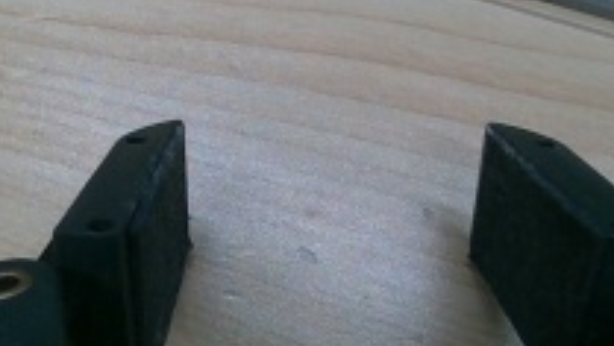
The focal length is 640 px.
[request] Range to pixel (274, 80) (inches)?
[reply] Roughly 4.9in from the viewpoint.
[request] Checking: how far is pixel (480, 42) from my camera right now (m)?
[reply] The depth is 0.130m.
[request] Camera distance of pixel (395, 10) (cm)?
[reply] Around 13.3cm.
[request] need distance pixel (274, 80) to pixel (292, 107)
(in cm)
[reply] Best guess: 0.7cm.
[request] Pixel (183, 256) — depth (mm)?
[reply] About 104mm from the camera.
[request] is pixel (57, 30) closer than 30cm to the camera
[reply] yes
